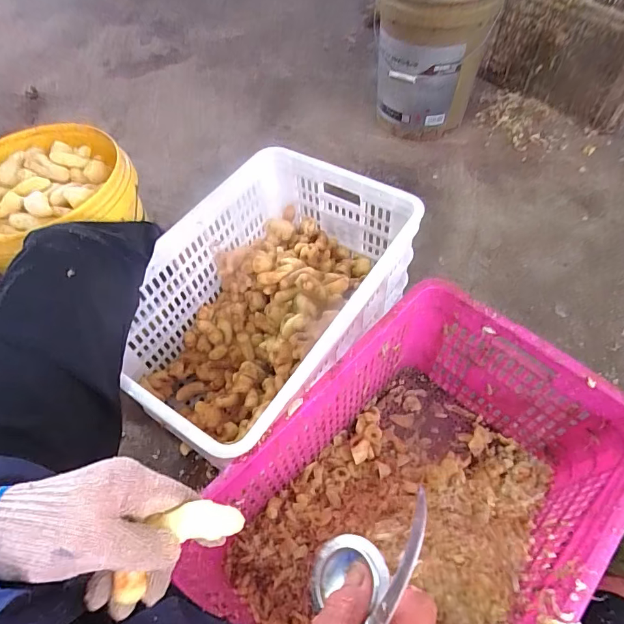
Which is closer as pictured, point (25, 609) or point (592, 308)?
point (25, 609)

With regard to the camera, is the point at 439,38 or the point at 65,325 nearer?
the point at 65,325

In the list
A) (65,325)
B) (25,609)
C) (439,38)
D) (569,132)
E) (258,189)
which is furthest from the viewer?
(569,132)

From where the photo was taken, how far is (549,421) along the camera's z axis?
62.5 cm

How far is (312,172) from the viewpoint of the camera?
2.571 feet

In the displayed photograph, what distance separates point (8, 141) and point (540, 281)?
1.09m

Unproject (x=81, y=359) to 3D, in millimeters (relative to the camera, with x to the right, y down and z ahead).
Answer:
(-281, 58, 503)

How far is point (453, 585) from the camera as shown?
0.49 m

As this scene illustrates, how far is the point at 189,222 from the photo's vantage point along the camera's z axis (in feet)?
2.34

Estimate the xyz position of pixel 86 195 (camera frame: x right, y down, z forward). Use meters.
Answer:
(-0.367, -0.190, 0.674)

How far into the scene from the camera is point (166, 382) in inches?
31.93

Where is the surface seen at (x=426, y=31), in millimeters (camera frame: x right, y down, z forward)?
(284, -692, 1021)

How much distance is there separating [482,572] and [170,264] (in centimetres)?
64.3

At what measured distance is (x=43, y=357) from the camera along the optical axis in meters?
0.48

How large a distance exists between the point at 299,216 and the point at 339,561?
0.70 m

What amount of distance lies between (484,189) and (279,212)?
564 millimetres

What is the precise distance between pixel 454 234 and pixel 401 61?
0.48 metres

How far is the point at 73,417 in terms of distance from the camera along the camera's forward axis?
465mm

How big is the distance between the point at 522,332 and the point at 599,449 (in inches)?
7.70

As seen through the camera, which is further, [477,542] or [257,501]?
[257,501]

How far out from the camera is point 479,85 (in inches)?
54.71

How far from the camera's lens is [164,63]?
5.193 feet

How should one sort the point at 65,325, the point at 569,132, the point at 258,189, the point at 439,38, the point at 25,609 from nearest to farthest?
the point at 25,609
the point at 65,325
the point at 258,189
the point at 439,38
the point at 569,132
